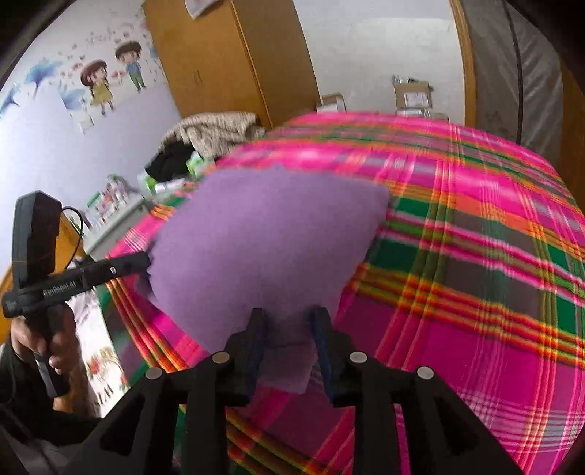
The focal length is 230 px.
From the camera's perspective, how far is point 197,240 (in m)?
0.177

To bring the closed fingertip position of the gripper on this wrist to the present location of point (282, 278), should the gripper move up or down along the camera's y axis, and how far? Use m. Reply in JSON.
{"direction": "up", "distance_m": 0.023}

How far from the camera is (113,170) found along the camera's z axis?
3.410ft

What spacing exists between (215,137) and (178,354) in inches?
37.47

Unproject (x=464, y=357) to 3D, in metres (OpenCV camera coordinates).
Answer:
(0.111, 0.065, 0.099)

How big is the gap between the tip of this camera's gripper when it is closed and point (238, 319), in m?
0.033

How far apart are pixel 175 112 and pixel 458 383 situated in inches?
73.54

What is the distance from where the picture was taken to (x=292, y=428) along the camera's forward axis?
0.335 ft

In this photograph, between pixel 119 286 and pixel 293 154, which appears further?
pixel 293 154

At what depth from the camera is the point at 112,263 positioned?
0.159 meters

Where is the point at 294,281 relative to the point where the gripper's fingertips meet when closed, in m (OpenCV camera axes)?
(0.001, -0.021, 0.006)

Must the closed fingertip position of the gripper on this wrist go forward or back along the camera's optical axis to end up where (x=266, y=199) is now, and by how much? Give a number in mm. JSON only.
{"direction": "forward", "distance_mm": 52}

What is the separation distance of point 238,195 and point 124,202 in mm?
1103

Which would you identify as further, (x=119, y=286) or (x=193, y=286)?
(x=119, y=286)

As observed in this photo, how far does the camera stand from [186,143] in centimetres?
82.4

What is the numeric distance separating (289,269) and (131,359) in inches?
6.95

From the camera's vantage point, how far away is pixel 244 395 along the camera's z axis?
0.202 feet

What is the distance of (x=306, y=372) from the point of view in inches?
4.49

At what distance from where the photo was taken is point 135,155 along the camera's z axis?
113.2cm

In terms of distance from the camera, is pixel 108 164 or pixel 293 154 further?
pixel 108 164

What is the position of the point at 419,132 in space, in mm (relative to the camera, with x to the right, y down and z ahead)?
(271, -260, 358)

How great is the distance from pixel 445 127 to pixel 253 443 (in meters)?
0.631

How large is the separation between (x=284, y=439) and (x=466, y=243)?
0.209m

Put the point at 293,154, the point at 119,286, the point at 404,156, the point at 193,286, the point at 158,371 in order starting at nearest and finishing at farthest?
the point at 158,371 → the point at 193,286 → the point at 119,286 → the point at 404,156 → the point at 293,154

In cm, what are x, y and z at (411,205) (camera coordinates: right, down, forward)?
(12.8, -5.4, 20.8)

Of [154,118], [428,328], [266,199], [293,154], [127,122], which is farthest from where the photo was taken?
[154,118]

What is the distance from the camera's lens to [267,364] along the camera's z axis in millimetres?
117
